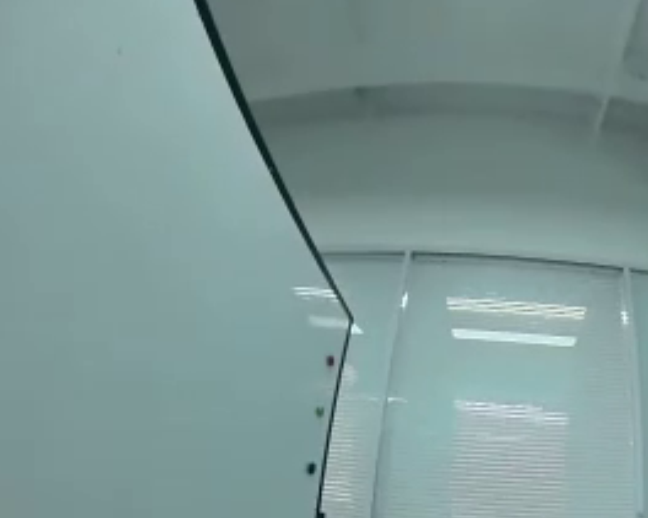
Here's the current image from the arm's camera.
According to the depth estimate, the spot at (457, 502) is one hundred eleven centimetres from the camera.
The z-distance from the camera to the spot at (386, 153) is two hundred twenty-seven centimetres.
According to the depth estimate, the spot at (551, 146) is one hundred ninety-one centimetres from the camera.
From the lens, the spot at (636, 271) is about one hundred thirty-two centimetres away.
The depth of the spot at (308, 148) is two hundred fifty-four centimetres.
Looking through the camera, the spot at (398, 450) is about one hundred thirty-two centimetres away.
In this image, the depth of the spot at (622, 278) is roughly one hundred thirty-three centimetres.
